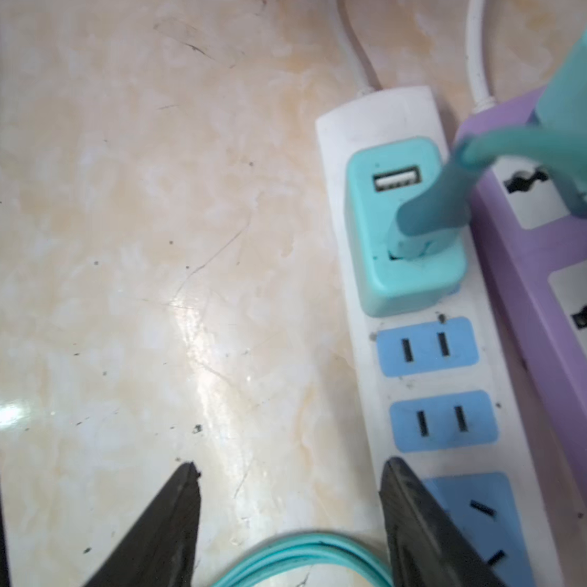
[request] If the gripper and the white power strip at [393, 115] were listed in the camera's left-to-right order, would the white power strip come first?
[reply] no
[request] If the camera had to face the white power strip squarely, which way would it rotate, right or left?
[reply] right
